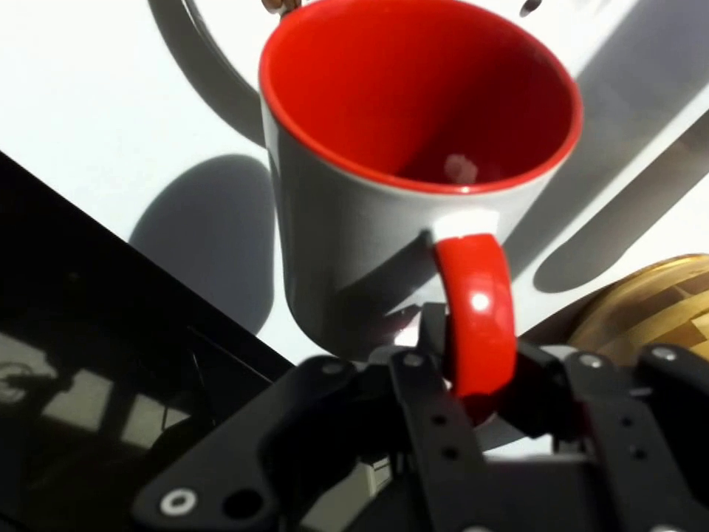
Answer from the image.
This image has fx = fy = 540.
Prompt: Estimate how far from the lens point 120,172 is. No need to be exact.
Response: Roughly 301 mm.

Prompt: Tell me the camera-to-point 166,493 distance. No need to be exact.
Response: Roughly 87 mm.

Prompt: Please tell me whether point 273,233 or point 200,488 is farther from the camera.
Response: Point 273,233.

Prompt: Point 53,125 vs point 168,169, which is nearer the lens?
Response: Point 53,125.

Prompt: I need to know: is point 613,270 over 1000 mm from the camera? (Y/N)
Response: N.

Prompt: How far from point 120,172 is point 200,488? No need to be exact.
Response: Roughly 253 mm.

